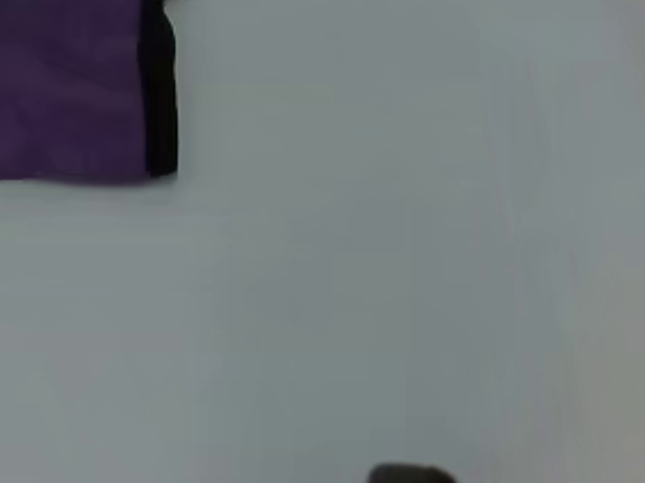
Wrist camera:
The distance between the lens and the rag seen at x=37, y=74 is 558 millimeters.
Measured point to point, the rag seen at x=37, y=74 and the surface at x=488, y=254 are 195 millimeters apart.
Seen from the camera, the surface at x=621, y=121 lies at a depth of 584 millimeters.
Between the surface at x=67, y=418 and the surface at x=245, y=51, the one that comes first in depth is the surface at x=67, y=418.
The surface at x=399, y=89 appears at a camera distance of 583 millimeters.
